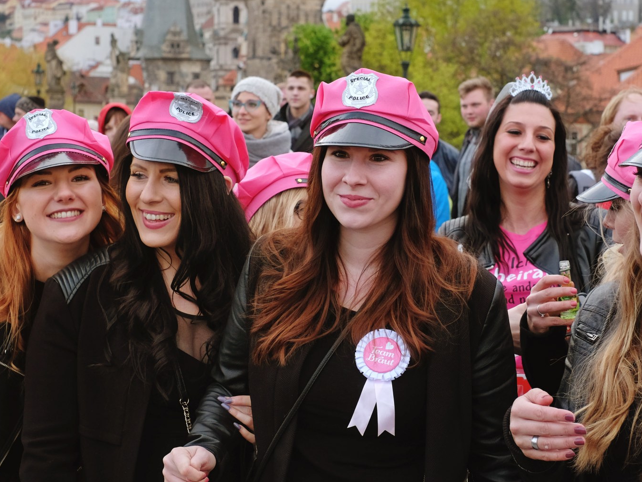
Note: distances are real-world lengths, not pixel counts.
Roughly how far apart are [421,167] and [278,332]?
667 mm

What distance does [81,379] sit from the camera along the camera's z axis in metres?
3.15

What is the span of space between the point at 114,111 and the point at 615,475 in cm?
607

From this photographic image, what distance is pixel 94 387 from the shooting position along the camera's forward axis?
3149 mm

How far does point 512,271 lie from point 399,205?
1181 millimetres

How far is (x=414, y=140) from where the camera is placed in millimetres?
2757

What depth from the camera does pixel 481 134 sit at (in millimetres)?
4264

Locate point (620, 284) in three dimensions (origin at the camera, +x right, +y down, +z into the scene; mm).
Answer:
(854, 125, 2617)

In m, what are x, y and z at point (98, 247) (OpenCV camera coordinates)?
(-0.83, 0.02, 3.55)

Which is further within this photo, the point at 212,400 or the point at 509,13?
the point at 509,13

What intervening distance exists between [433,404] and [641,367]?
59 cm

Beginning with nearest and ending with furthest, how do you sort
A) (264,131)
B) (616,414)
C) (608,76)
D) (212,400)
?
(616,414) → (212,400) → (264,131) → (608,76)

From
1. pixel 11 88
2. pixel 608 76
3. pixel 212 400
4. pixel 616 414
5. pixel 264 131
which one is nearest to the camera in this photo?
pixel 616 414

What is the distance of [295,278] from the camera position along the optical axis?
112 inches

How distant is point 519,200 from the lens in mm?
4134

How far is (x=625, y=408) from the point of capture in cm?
241

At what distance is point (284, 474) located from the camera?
8.91 ft

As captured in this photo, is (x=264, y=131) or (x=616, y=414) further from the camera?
(x=264, y=131)

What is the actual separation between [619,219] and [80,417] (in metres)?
2.11

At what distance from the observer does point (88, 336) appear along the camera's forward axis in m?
3.17

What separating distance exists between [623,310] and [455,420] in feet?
1.89

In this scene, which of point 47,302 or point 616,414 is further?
point 47,302

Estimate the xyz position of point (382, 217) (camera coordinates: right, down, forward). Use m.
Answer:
(0.19, -0.07, 2.81)
